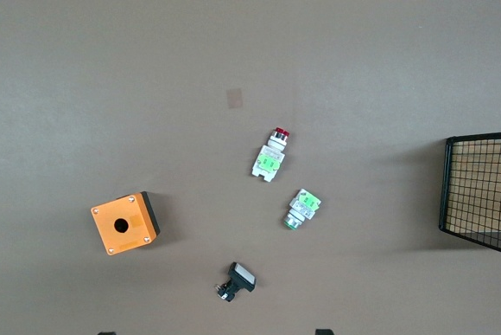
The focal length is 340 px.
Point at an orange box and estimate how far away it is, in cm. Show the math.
Pixel: (126, 222)
Edge pixels: (99, 233), (154, 214)
Apparent span = √((154 − 99)² + (233 − 214)²) = 58 px
True span ≈ 8.6 cm
Depth = focal length × true span / apparent span = 340 × 8.6 / 58 = 50.4 cm
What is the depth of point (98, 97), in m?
0.528
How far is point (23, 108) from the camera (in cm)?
52.9
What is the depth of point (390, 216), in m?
0.569
